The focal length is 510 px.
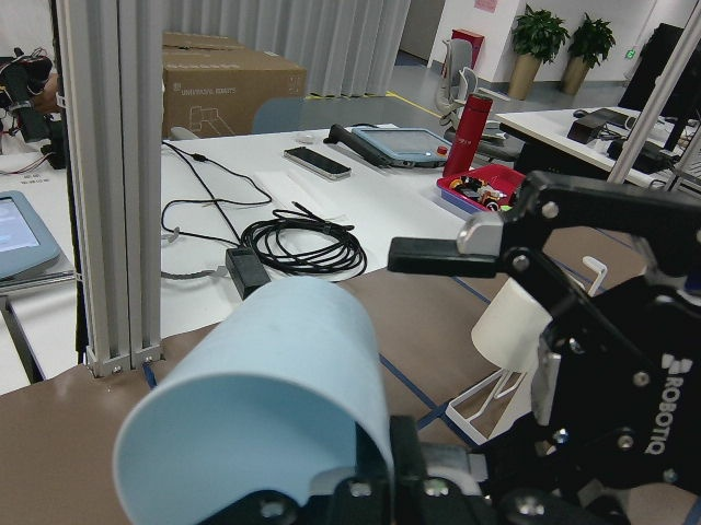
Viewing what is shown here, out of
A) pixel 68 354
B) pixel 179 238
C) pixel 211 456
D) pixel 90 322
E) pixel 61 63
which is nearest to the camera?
pixel 211 456

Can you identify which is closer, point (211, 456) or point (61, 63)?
point (211, 456)

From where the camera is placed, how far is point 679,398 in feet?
0.585

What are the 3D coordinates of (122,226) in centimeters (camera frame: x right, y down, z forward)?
(-19.1, -3.1, 42.1)

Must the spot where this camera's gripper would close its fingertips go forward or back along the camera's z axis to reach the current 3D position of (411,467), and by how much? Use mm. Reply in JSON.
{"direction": "back", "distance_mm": 34}

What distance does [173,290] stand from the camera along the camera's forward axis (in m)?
0.753

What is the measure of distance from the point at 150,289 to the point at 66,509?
18.9cm

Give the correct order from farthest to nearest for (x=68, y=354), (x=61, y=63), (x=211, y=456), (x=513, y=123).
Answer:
(x=513, y=123)
(x=68, y=354)
(x=61, y=63)
(x=211, y=456)

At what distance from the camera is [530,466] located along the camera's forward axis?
0.201m

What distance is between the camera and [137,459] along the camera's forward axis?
0.443 ft

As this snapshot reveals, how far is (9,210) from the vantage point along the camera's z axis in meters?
0.778

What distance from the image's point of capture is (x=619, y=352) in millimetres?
177

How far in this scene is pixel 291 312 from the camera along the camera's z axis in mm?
160

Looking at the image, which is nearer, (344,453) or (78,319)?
(344,453)

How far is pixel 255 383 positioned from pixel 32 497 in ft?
1.088

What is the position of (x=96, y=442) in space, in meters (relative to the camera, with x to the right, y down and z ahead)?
(-0.224, 0.156, 0.443)

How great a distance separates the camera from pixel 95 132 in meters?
0.367

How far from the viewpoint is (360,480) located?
0.115 m

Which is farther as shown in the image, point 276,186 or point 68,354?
point 276,186

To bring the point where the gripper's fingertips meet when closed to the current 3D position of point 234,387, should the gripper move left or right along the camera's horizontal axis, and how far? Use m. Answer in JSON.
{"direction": "left", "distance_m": 0.054}

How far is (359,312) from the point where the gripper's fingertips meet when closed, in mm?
52

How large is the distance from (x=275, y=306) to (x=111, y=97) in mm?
279

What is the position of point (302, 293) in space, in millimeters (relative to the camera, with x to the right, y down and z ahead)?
(-18, 10, 180)

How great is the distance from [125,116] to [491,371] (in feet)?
1.623

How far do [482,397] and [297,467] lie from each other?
1.514ft

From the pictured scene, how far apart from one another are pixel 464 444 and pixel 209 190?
730mm

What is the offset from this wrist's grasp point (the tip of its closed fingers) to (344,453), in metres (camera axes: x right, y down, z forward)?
(-0.015, 0.007, 0.013)
